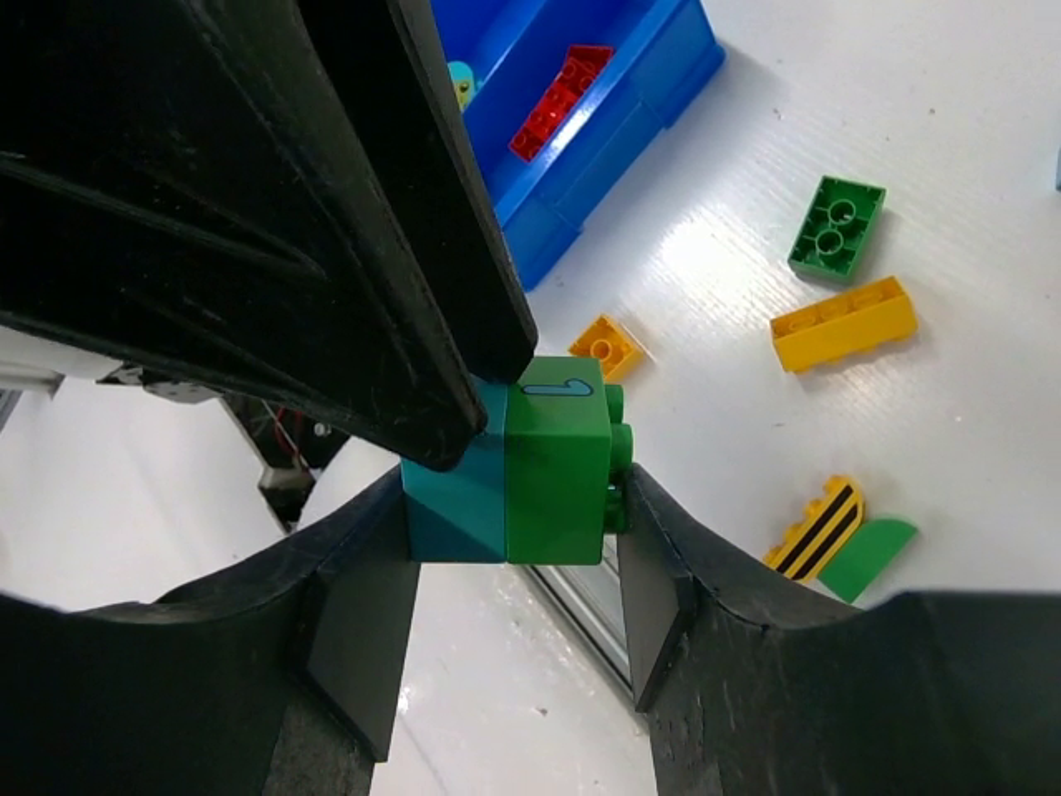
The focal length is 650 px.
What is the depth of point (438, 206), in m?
0.112
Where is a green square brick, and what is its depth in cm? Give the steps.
Pixel: (846, 208)
Endpoints: (806, 217), (866, 241)
Size in pixels = sqrt((866 - 806)^2 + (241 - 217)^2) = 65 px
Actual size: about 3.2 cm
Depth = focal length * actual size / size in pixels = 650 * 3.2 / 65 = 32.0 cm
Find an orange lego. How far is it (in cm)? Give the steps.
Pixel: (602, 340)
Endpoints: (586, 330), (628, 373)
Size in pixels = sqrt((628 - 586)^2 + (373 - 330)^2) = 60 px
Actual size: about 3.6 cm
Depth = focal length * actual size / size in pixels = 650 * 3.6 / 60 = 39.0 cm
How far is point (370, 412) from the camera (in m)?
0.101
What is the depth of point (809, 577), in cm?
31.1
